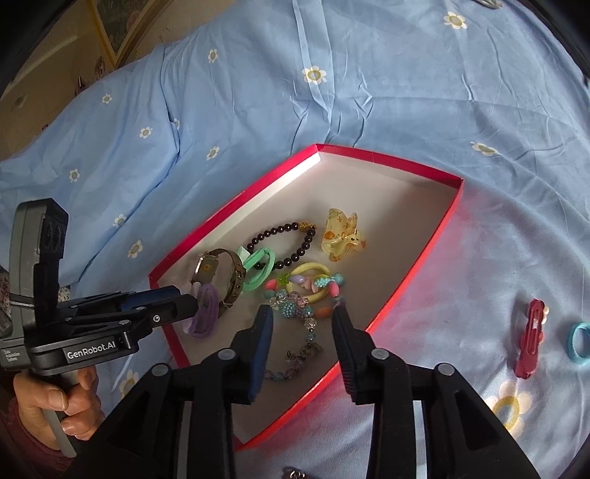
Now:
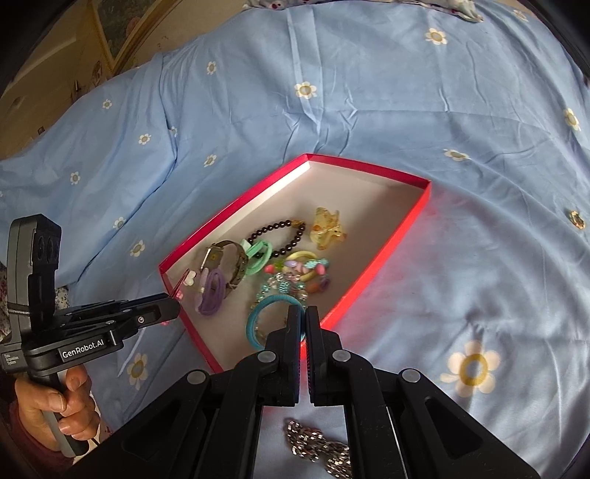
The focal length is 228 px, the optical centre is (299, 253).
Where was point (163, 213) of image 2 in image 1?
[163, 211]
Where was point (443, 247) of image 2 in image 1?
[480, 261]
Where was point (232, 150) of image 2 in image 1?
[235, 141]
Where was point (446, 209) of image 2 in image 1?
[481, 213]
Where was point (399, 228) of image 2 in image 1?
[433, 239]
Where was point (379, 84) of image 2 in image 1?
[396, 69]
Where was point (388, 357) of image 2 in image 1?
hidden
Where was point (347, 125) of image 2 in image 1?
[362, 113]
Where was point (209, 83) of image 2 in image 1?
[210, 71]
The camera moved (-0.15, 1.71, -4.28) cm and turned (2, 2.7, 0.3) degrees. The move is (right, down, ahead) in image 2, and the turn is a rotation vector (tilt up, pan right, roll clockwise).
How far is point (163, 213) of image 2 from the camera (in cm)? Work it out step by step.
Match in image 1: (163, 211)
Lens distortion: too large to triangulate
Estimated depth ~ 46.6 cm
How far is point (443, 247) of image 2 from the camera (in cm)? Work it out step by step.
Match in image 1: (480, 261)
Lens distortion: too large to triangulate
Estimated depth ~ 18.8 cm
